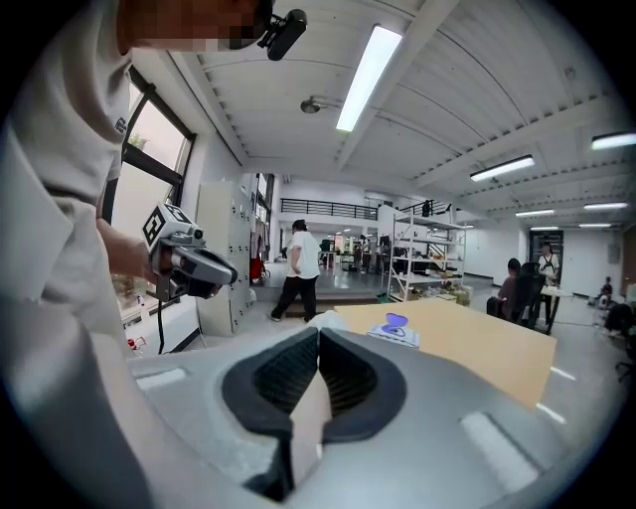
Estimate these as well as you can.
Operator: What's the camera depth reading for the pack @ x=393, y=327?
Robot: 2.0 feet
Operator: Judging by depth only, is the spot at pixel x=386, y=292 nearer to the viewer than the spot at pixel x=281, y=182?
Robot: Yes
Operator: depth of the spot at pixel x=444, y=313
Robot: 2.6 feet
